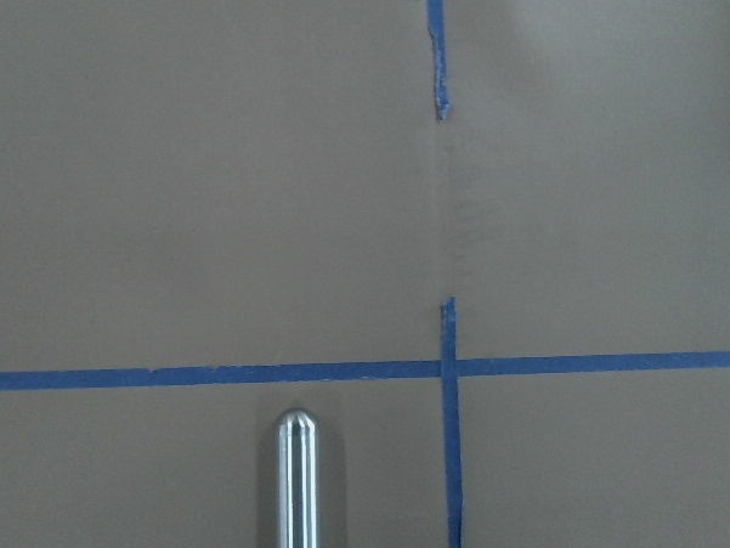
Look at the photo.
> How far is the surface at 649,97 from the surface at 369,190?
18.7 cm
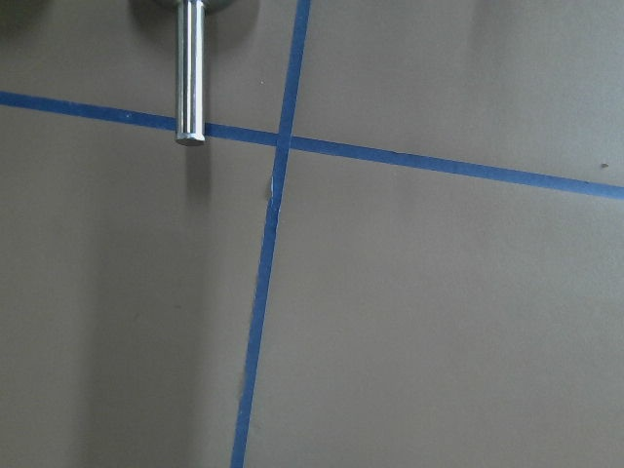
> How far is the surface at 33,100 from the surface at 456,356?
38.0 cm
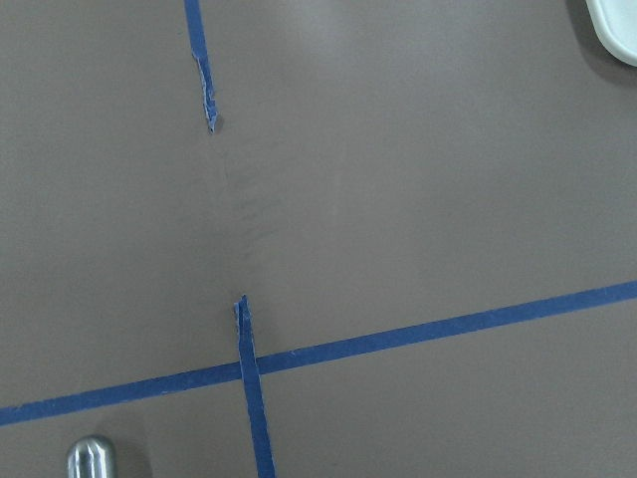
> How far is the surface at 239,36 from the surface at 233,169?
9.2 cm
